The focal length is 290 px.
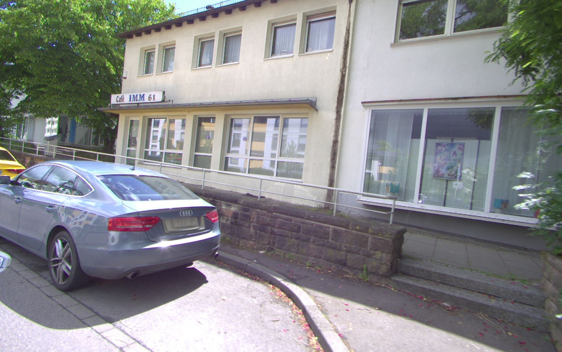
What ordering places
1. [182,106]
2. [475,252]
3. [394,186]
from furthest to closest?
1. [182,106]
2. [394,186]
3. [475,252]

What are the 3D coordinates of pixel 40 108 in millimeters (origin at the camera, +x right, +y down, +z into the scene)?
(-11858, -3532, 14161)

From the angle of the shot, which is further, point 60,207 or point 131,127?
point 131,127

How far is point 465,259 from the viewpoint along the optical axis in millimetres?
4780

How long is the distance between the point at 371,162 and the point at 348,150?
0.74 metres

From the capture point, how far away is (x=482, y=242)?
6.32m

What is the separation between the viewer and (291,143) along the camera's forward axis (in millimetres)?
9201

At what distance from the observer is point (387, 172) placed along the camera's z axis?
7553mm

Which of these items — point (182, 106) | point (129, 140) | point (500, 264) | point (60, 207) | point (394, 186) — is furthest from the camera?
point (129, 140)

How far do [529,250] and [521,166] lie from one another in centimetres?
169

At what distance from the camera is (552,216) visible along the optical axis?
9.03 ft

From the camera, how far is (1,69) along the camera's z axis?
1481 cm

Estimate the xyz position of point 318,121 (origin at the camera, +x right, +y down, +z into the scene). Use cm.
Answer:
(106, -175, 843)

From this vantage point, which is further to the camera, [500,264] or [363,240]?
[500,264]

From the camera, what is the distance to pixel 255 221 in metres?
5.28

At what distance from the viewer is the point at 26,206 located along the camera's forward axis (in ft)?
12.2

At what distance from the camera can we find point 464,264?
177 inches

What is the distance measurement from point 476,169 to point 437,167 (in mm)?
776

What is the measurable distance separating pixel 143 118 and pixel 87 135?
19429 millimetres

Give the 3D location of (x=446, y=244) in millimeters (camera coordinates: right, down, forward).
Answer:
(3309, 1167, 5834)

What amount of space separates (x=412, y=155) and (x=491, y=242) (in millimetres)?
2514

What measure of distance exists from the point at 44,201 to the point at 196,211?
184 cm

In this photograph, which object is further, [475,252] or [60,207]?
[475,252]
